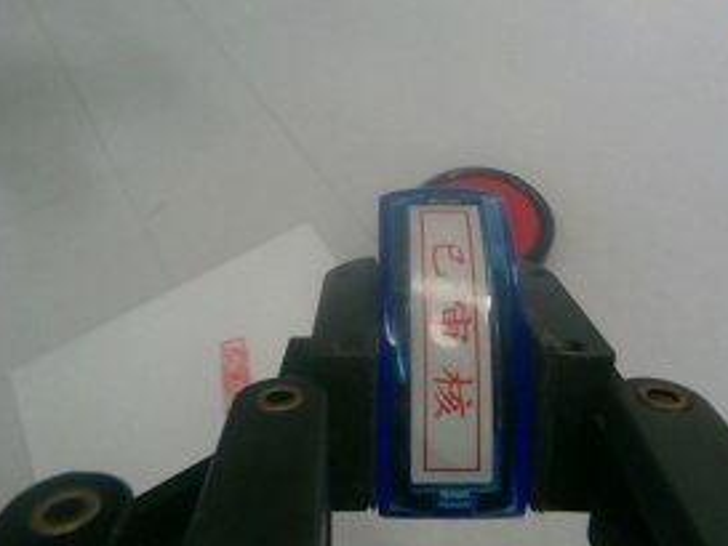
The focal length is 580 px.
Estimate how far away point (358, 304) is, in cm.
9.0
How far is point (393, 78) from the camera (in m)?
0.349
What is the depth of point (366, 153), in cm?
31.4
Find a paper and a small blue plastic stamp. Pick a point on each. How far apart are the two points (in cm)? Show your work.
Paper: pixel (118, 398), depth ~ 24.0 cm
Small blue plastic stamp: pixel (452, 459), depth ~ 7.9 cm
Difference in the image plane ~ 12.2 cm
Depth difference = 24.0 - 7.9 = 16.1 cm
Straight-line distance = sqrt(difference in the image plane**2 + depth difference**2) = sqrt(12.2**2 + 16.1**2) = 20.2 cm
